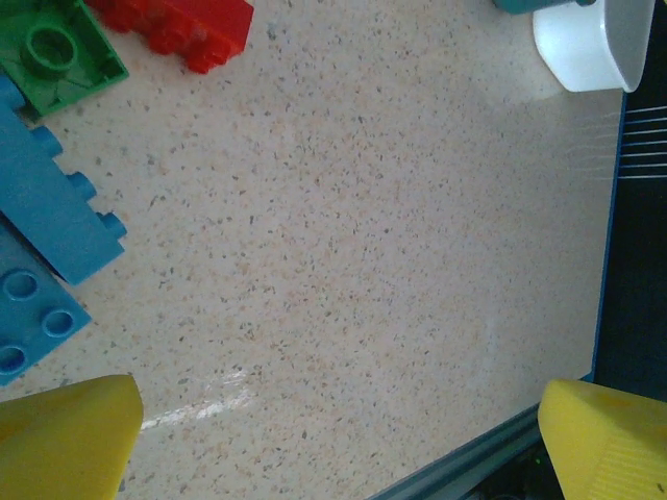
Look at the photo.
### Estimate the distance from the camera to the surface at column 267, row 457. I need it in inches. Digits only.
8.7

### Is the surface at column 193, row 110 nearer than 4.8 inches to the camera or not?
no

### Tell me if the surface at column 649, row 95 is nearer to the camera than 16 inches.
no

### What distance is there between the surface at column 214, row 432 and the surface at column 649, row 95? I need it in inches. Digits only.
32.1

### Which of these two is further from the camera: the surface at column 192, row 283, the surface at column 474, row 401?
surface at column 474, row 401

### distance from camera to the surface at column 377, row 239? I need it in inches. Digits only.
10.6

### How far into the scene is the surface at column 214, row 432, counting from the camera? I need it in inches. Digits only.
7.8

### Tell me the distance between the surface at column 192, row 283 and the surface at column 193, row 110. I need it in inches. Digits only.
3.0

